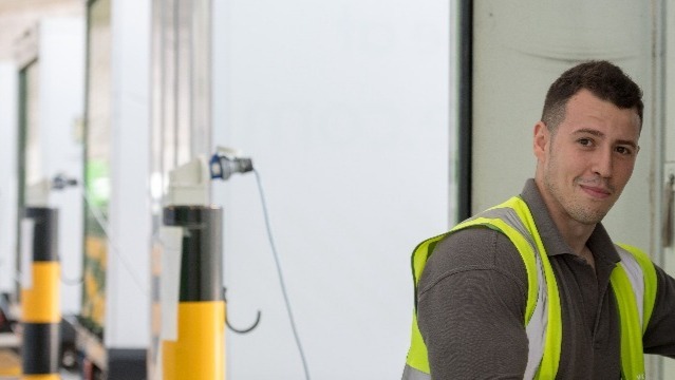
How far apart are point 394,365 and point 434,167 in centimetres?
60

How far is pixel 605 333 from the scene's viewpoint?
2.56 m

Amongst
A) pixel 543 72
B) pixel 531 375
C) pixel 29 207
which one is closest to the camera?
pixel 531 375

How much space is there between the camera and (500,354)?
220 cm

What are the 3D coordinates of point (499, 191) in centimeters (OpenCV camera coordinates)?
(35, 0, 404)

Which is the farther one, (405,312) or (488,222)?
(405,312)

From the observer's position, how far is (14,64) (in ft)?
66.2

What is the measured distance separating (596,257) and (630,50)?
1.16 metres

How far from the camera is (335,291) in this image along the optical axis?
5673 millimetres

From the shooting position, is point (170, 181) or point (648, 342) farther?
point (170, 181)

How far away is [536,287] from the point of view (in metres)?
2.38

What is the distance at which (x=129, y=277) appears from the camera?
9.51 m

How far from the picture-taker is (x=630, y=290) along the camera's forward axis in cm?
274

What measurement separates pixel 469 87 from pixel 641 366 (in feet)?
4.93

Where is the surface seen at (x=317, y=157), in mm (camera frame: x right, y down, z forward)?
(-62, -100, 5715)

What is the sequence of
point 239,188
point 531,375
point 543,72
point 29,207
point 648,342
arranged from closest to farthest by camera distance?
point 531,375
point 648,342
point 543,72
point 239,188
point 29,207

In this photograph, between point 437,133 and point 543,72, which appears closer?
point 543,72

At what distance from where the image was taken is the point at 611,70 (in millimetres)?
2573

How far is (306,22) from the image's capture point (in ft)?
18.8

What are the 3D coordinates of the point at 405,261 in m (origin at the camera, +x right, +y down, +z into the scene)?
(0.20, 0.21, 5.44)

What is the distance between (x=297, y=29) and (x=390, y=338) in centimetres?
104

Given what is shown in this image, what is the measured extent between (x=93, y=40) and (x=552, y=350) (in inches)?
346

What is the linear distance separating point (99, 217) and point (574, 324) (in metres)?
8.43
